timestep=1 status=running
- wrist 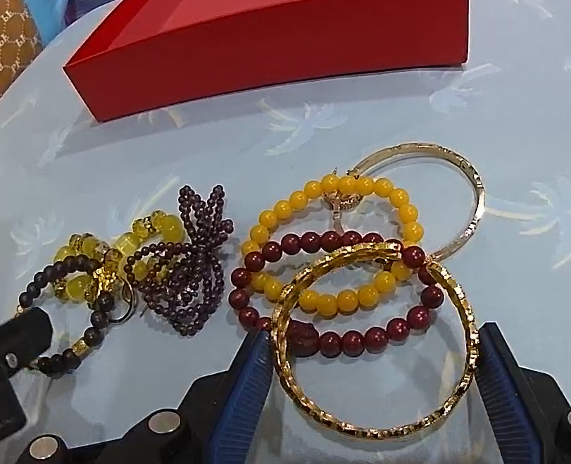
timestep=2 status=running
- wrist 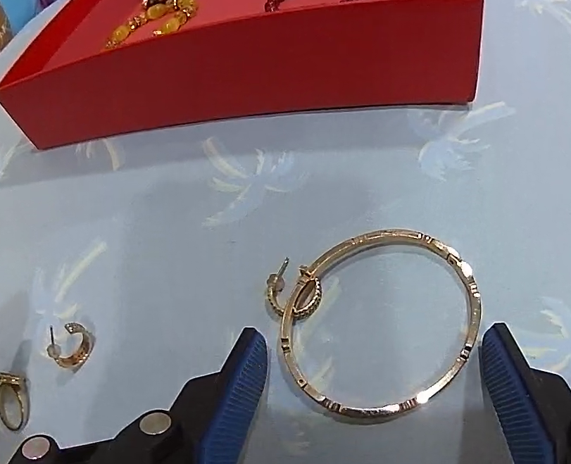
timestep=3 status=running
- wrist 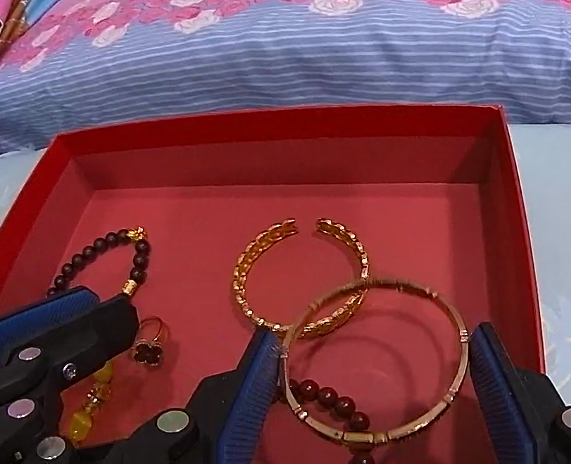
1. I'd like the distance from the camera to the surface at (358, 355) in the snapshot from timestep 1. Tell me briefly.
Around 0.139 m.
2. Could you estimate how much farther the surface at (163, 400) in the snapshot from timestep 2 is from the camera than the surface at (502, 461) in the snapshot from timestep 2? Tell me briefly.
0.036 m behind.
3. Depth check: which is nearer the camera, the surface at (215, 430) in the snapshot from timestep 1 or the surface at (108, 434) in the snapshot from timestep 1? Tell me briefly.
The surface at (215, 430) in the snapshot from timestep 1 is closest.
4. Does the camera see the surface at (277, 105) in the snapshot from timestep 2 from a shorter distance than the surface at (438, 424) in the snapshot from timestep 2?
no
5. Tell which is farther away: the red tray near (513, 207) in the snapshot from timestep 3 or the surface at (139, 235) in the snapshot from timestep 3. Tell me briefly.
The surface at (139, 235) in the snapshot from timestep 3 is more distant.
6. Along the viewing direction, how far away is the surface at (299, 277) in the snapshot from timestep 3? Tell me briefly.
Maybe 0.189 m.
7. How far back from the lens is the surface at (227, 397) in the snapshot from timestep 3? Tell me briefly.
The camera is 0.090 m from the surface at (227, 397) in the snapshot from timestep 3.
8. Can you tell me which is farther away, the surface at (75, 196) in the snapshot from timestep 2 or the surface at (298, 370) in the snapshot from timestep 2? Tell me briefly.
The surface at (75, 196) in the snapshot from timestep 2 is the more distant one.
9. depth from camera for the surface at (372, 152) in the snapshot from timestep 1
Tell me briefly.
Somewhere near 0.190 m.
